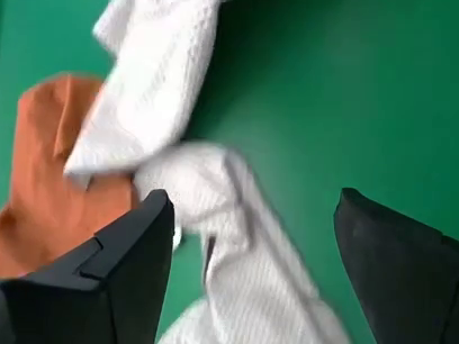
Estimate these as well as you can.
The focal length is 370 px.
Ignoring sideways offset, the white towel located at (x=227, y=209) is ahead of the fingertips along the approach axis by 18.6 centimeters.
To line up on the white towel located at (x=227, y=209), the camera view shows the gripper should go down.
